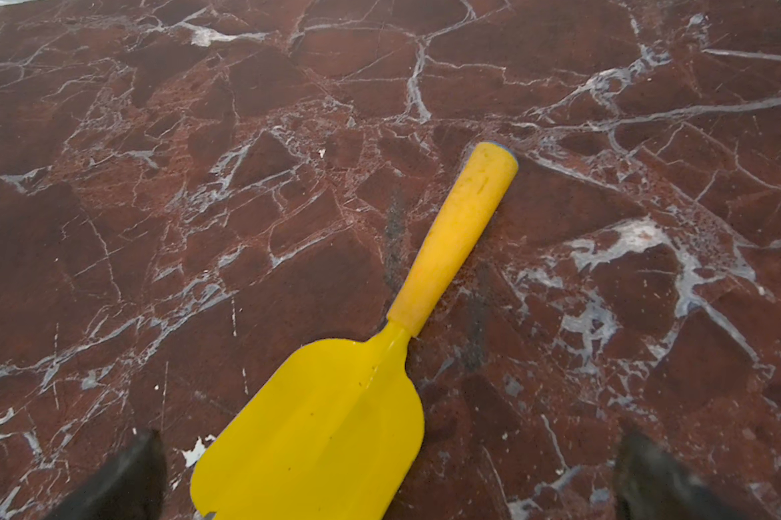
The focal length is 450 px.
Prompt: Operator check: the yellow spatula at column 453, row 236 left or right of TCP?
Response: right

Prompt: Tool tip moves 31 cm along its heading. Still short of the yellow spatula at column 453, row 236 afterwards? Yes or no?
Response: no

